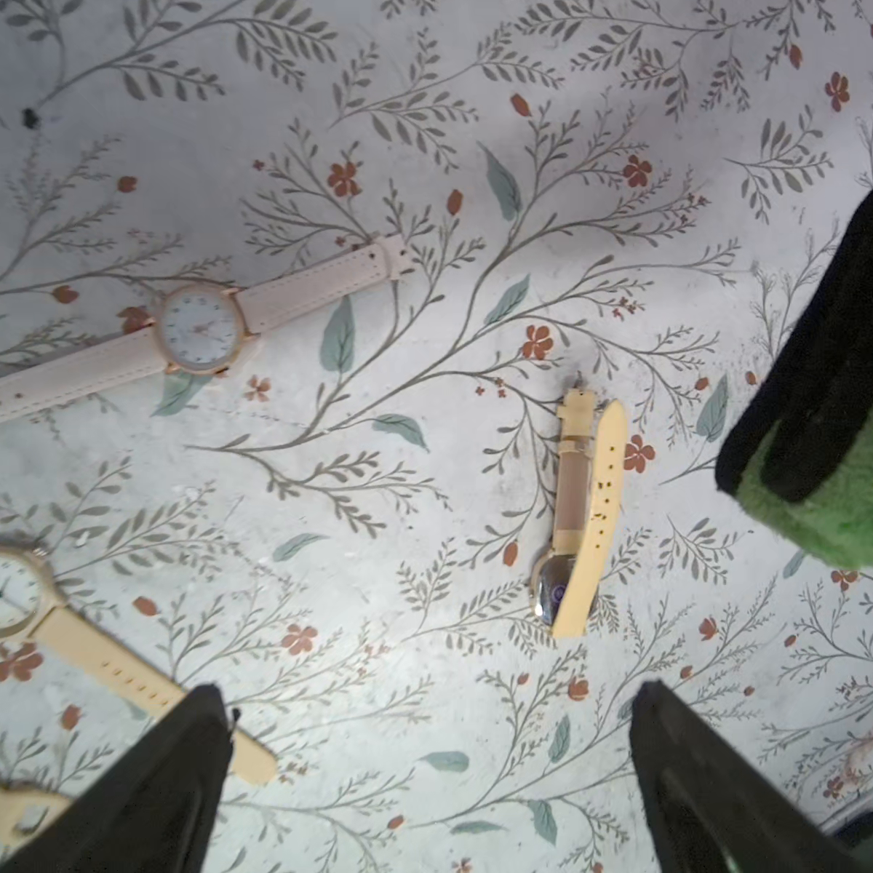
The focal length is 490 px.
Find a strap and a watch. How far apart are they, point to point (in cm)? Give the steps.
Strap: at (294, 295), depth ≈ 18.9 cm
Watch: at (201, 335), depth ≈ 18.3 cm
Difference across the image ≈ 3.6 cm
Depth difference = 18.9 - 18.3 = 0.6 cm
Straight-line distance = √(difference across the image² + depth difference²) = √(3.6² + 0.6²) = 3.6 cm
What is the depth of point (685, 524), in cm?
24.9
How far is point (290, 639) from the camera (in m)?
0.206
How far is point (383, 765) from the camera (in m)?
0.227
